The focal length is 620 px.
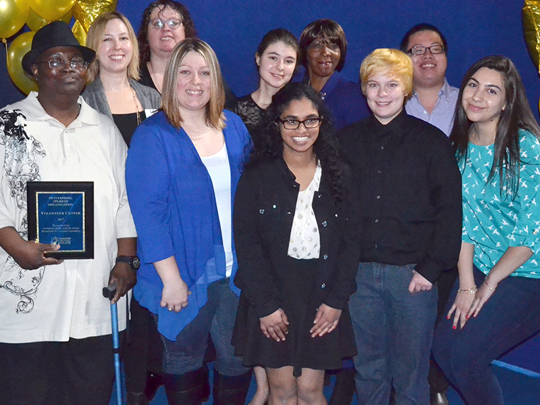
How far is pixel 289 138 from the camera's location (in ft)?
9.15

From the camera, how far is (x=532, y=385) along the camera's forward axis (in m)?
4.17

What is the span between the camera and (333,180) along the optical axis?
2822 millimetres

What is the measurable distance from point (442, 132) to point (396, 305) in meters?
0.85

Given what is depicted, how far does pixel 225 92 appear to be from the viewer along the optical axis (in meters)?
3.99

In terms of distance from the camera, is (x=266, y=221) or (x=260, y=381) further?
(x=260, y=381)

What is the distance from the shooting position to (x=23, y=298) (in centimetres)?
265

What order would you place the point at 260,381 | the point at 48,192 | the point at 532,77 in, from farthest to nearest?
the point at 532,77, the point at 260,381, the point at 48,192

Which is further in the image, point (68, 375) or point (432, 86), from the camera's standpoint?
point (432, 86)

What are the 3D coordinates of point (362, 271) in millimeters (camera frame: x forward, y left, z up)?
(2929, -441, -326)

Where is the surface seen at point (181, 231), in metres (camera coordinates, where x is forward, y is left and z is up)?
(2.85, 0.41, -0.13)

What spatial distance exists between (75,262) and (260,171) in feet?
2.98

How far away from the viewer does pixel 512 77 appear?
288cm

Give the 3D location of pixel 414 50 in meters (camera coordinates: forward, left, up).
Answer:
(3.70, -0.87, 0.91)

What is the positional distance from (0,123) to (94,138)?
1.25 feet

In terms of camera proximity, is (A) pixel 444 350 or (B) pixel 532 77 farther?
(B) pixel 532 77

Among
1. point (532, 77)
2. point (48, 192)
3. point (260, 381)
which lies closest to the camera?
point (48, 192)

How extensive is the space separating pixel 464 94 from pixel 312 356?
1.44 meters

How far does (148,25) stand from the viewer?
3.79m

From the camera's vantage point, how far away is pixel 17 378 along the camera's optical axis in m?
2.64

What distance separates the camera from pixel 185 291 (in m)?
2.82

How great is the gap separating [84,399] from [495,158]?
2186mm

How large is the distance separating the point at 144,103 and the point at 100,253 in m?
1.07
